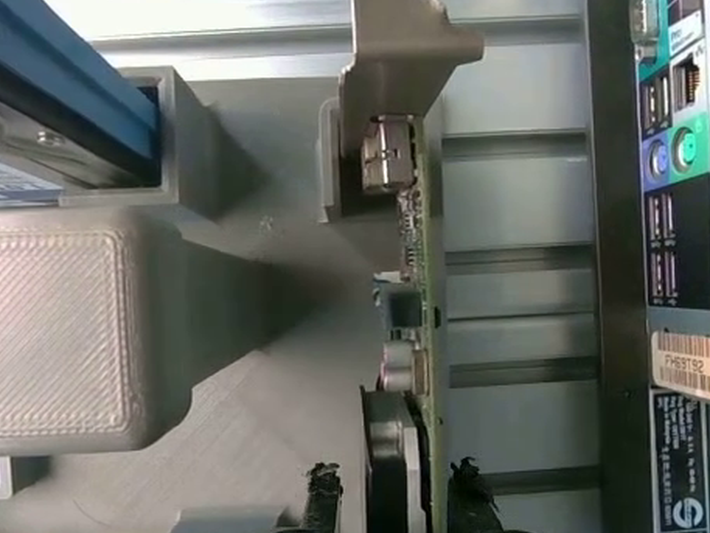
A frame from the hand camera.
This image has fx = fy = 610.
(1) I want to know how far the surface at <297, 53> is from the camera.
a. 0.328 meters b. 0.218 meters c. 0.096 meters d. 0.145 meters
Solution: b
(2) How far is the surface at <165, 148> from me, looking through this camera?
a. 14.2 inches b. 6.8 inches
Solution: b
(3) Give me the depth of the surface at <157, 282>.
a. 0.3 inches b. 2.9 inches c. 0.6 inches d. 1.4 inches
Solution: b
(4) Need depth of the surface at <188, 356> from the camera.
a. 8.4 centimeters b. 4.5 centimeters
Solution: a
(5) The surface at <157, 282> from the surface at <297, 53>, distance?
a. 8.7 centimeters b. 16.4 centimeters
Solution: b
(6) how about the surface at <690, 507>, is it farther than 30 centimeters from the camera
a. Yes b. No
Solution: b
